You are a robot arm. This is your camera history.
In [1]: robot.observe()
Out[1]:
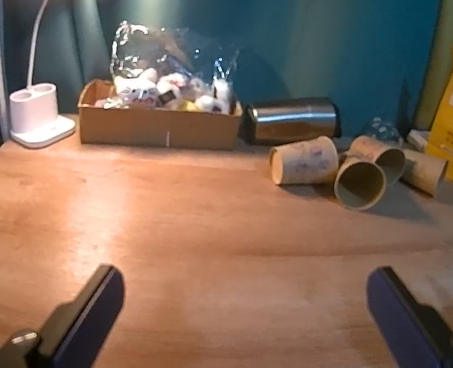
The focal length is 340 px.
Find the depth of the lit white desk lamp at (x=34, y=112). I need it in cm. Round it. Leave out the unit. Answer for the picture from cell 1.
48
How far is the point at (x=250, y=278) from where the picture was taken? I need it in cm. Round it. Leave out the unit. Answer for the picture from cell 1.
32
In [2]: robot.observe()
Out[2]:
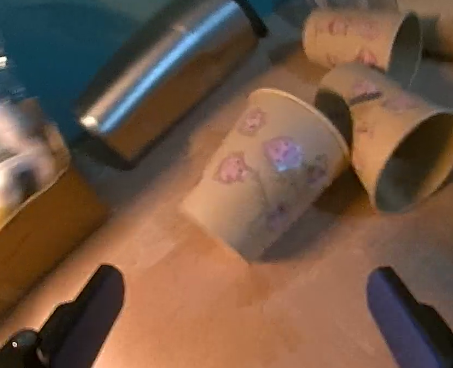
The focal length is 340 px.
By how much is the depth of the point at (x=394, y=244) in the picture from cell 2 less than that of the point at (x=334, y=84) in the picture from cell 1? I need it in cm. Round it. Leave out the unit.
44
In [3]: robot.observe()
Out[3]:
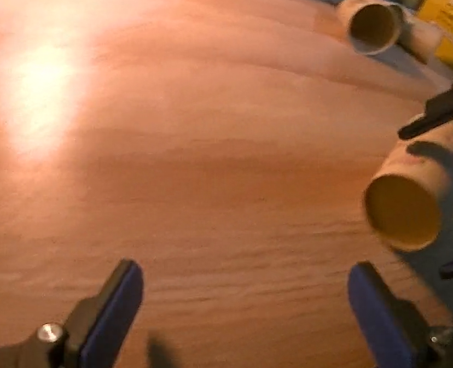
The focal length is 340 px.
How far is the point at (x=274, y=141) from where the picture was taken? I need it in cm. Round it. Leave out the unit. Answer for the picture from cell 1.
58
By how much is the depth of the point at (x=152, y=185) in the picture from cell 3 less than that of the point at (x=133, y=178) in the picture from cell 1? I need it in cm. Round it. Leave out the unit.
27
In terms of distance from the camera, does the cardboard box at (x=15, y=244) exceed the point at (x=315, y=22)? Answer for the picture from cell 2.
No
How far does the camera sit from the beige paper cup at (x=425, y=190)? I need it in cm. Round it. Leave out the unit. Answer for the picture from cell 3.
16
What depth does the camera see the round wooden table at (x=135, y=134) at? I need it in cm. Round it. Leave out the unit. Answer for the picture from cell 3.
19
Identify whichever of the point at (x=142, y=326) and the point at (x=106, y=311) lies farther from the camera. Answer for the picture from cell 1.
point at (x=142, y=326)
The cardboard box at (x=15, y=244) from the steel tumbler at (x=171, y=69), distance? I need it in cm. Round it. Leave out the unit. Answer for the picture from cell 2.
17
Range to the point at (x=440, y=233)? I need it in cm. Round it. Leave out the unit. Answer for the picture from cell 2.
17
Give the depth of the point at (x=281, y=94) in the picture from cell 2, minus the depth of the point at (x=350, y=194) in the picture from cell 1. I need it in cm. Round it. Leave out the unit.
-29
